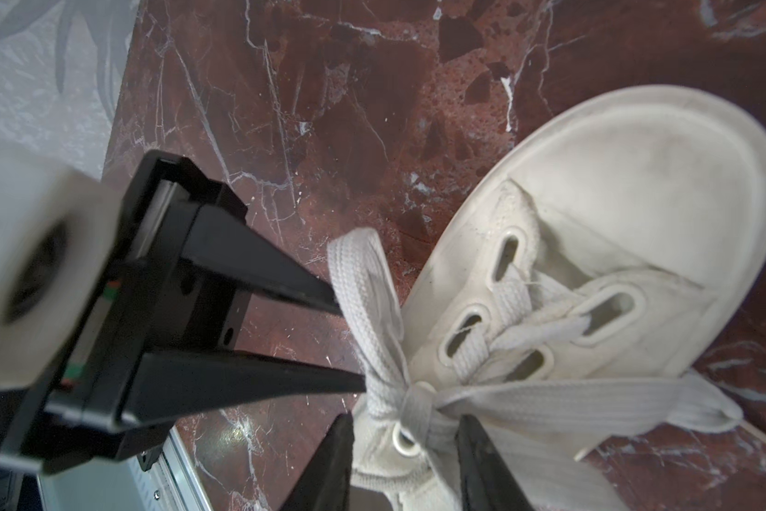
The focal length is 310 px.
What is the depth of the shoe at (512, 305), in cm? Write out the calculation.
Real size ≈ 12.1 cm
Edges: (341, 307), (740, 303)
Size in the image = √((740 - 341)² + (307 - 303)²) = 399 px
Depth = focal length × real size / size in the image = 310 × 12.1 / 399 = 9.4 cm
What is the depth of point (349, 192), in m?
0.219
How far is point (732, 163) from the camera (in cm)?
8.4
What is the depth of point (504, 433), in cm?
9.2
